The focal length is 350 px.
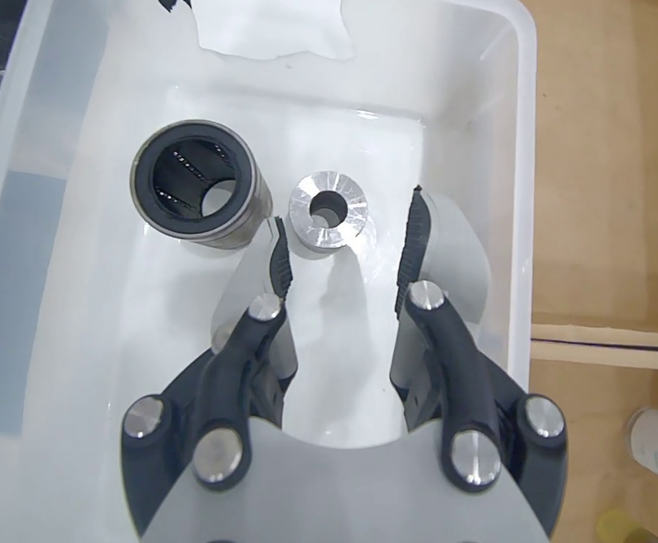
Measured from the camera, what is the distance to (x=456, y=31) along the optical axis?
0.134 metres

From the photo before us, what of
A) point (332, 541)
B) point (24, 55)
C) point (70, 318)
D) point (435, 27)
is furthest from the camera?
point (70, 318)

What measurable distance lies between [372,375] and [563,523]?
0.160 metres

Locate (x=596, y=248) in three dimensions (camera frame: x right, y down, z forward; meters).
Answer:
(0.185, -0.013, 0.218)

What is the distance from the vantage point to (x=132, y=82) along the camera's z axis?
20.4 centimetres

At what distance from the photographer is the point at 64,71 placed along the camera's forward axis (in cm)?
13.2

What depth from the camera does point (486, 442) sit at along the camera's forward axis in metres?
0.061

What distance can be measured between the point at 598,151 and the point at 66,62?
31.4cm

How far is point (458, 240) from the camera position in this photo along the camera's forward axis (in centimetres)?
9.9

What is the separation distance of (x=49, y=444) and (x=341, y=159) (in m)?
0.230

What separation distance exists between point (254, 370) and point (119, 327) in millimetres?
163

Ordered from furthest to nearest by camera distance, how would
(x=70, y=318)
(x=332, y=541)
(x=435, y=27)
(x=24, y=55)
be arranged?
1. (x=70, y=318)
2. (x=435, y=27)
3. (x=24, y=55)
4. (x=332, y=541)

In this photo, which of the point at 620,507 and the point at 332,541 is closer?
the point at 332,541

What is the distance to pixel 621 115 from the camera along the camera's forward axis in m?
0.217

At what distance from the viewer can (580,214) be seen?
0.217m

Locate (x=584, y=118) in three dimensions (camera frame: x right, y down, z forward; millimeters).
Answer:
(186, -110, 216)

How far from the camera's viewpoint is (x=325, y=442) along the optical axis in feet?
0.704

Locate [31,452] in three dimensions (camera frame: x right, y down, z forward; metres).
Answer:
(-0.165, 0.100, 0.205)

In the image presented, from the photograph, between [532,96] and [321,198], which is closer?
[532,96]

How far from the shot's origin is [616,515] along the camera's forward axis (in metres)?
0.215

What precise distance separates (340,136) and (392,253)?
0.271 ft

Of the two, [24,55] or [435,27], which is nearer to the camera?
[24,55]

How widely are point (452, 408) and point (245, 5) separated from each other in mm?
171
